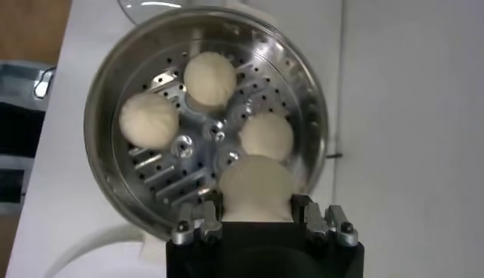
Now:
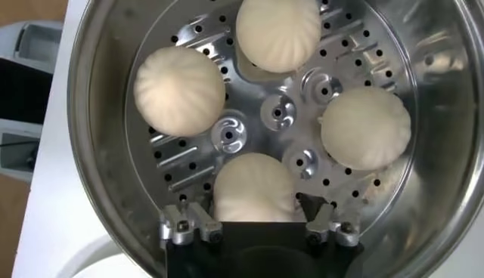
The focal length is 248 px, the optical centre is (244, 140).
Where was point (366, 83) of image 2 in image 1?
[269, 110]
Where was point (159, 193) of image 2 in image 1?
[136, 187]
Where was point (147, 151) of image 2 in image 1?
[127, 159]
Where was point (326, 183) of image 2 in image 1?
hidden
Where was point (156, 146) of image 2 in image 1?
[133, 156]
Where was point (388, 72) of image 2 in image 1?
[283, 103]
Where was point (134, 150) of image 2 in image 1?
[119, 159]
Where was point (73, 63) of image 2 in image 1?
[86, 106]
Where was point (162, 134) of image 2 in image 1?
[137, 148]
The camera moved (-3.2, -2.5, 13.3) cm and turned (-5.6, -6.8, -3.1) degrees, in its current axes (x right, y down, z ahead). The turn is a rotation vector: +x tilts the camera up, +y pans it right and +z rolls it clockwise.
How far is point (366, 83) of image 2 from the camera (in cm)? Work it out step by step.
Match in image 1: (269, 110)
Lens distortion: small
Without the rotation = (269, 110) rotated by (5.6, 6.8, 3.1) degrees = (302, 86)
Shift in x = 302 - 366 = -64 px
Pixels from centre = 302 - 244 = 58 px
Depth = (focal length * move right - pixels from centre * move ahead) / shift = (248 * (-3.2) - 58 * 13.3) / (-64) = (-793.6 - 771.4) / (-64) = -1565 / (-64) = 24.5 cm
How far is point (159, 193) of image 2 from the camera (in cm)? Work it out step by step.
Match in image 1: (136, 187)
Lens distortion: small
Without the rotation = (136, 187) rotated by (5.6, 6.8, 3.1) degrees = (169, 156)
Shift in y = 156 - 193 = -37 px
Pixels from centre = 156 - 140 = 16 px
Depth = (focal length * move down - pixels from centre * move ahead) / shift = (248 * (-2.5) - 16 * 13.3) / (-37) = (-620 - 212.8) / (-37) = -832.8 / (-37) = 22.5 cm
